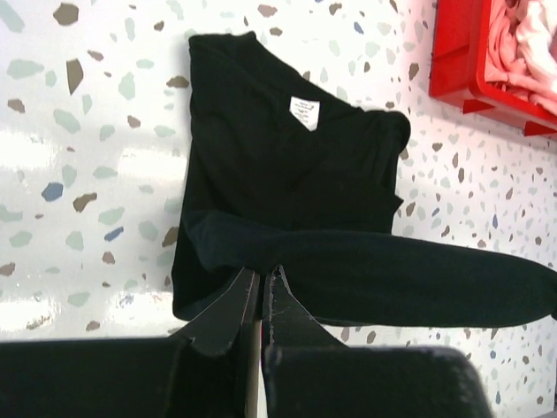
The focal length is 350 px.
Q1. Need to know if point (x=245, y=160) is further from the camera than point (x=70, y=275).
(A) No
(B) Yes
A1. (B)

Q2. 20cm — is point (x=58, y=282) closer than that to the camera?
(A) Yes
(B) No
A2. (B)

Q3. What's the camera depth reading for point (x=186, y=95)?
(A) 30.3cm
(B) 19.6cm
A3. (A)

Q4. How far is point (x=507, y=82) from where the picture was taken?
(A) 42.8cm
(B) 197.2cm
(C) 71.2cm
(D) 118.5cm
A4. (A)

Q5. Distance from camera to point (x=135, y=216): does it exceed 40cm?
(A) No
(B) Yes
A5. (A)

